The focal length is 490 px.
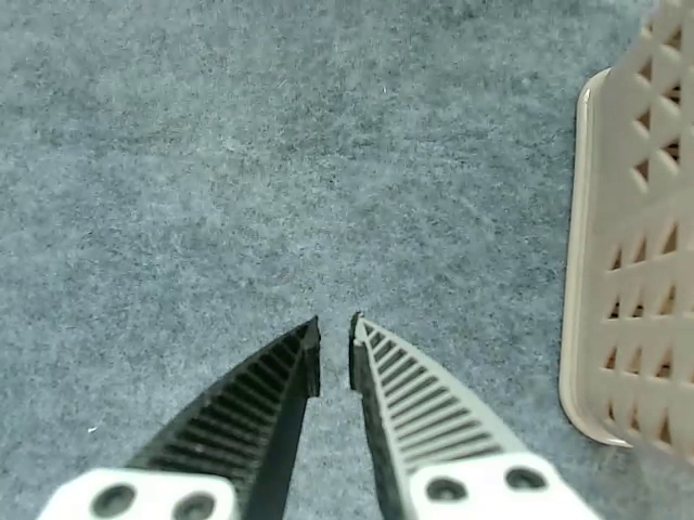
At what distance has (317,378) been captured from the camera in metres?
0.131

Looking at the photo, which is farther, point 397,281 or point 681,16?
point 397,281

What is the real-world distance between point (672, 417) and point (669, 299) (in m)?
0.028

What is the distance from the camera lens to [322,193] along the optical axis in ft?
0.656

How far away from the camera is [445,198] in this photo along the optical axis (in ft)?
0.639

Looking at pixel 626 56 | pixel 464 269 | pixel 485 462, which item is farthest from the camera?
pixel 464 269

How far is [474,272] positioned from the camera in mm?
189

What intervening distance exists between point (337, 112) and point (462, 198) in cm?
6.3

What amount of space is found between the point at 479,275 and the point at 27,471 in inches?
7.66

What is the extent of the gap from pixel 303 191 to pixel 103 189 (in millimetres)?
86

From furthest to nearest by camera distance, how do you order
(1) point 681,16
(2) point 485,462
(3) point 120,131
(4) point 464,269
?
(3) point 120,131, (4) point 464,269, (1) point 681,16, (2) point 485,462

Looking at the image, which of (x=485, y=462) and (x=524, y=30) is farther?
(x=524, y=30)

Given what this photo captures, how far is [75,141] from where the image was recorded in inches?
8.46

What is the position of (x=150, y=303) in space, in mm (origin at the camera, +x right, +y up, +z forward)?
(-80, -18, 200)

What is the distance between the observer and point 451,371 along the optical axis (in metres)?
0.185

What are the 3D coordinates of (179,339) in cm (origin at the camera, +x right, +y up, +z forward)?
(-6.7, -3.2, 19.6)

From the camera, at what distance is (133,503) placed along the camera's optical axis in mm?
72

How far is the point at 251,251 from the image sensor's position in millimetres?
199

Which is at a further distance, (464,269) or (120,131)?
(120,131)

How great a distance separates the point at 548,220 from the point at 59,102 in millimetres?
215

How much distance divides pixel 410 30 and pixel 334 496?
0.188 meters

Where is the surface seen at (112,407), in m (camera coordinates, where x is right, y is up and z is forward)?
(-0.093, -0.058, 0.195)

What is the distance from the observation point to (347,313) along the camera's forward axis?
191 mm
